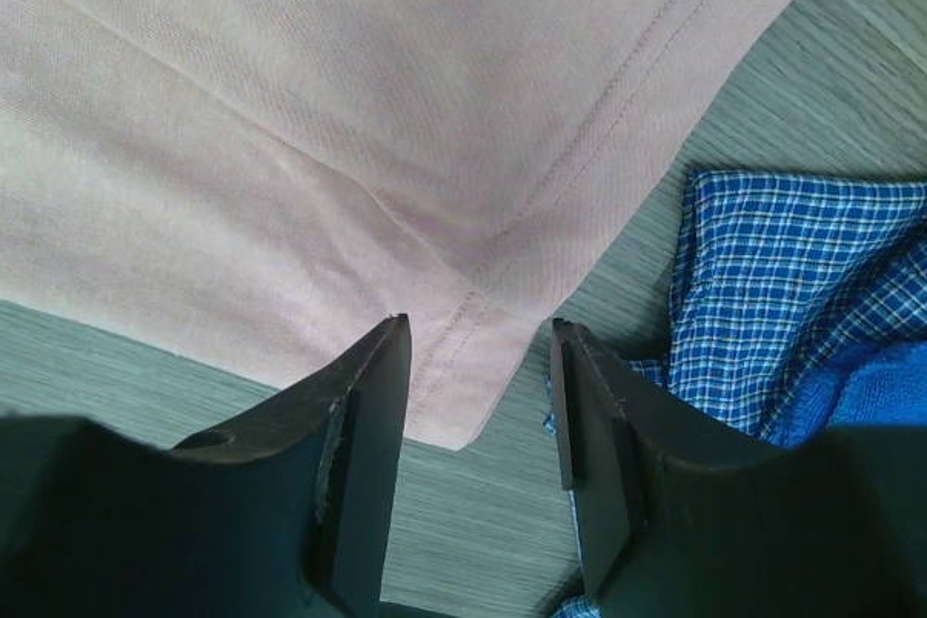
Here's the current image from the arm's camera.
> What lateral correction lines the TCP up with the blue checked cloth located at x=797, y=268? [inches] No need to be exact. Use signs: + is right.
+4
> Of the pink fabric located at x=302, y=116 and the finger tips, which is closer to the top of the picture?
the pink fabric located at x=302, y=116
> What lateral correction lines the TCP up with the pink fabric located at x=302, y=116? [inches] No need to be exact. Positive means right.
-2
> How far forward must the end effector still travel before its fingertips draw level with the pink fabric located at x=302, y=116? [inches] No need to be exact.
2
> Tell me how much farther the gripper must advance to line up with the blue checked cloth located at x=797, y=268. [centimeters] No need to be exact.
4
